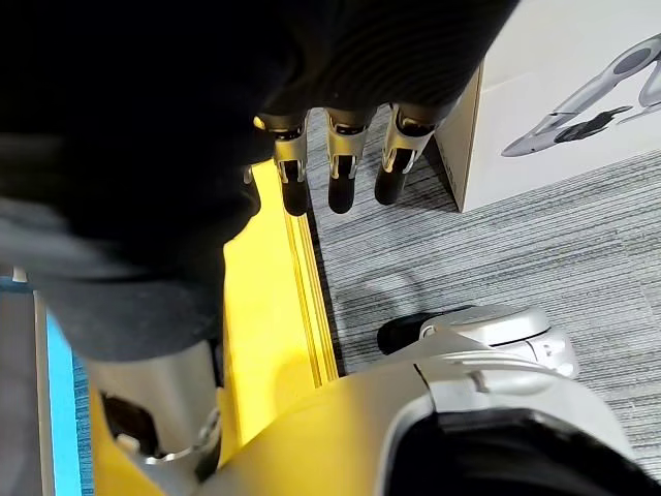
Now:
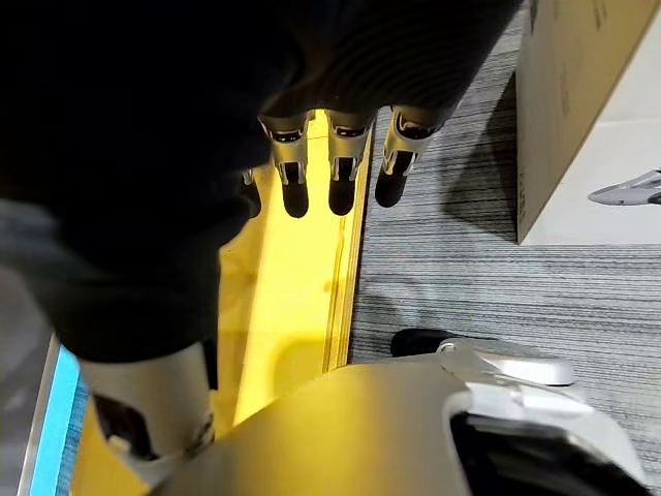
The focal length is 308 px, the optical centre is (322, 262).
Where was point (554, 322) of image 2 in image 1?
[515, 273]
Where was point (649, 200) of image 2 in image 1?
[555, 141]
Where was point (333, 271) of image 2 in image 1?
[297, 290]
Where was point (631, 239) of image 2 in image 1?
[555, 177]
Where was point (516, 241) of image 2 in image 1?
[458, 210]
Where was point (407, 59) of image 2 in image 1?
on the gripper
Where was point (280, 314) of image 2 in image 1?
[258, 351]
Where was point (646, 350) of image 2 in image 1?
[604, 273]
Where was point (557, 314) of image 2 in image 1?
[515, 265]
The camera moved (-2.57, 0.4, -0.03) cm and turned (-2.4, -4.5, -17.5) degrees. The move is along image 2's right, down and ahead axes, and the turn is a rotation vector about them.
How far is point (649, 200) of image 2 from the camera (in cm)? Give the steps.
Match in image 1: (555, 141)
Lens distortion: too large to triangulate
Depth: about 31.4 cm
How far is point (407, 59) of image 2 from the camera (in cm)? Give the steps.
Match in image 1: it moves with the camera, so can't triangulate
Depth: about 6.3 cm
